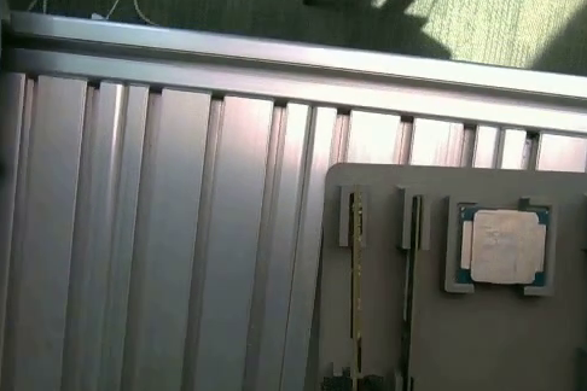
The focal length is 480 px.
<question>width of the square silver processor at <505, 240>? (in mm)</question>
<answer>About 49 millimeters</answer>
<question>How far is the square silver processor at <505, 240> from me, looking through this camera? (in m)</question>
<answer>About 0.28 meters</answer>
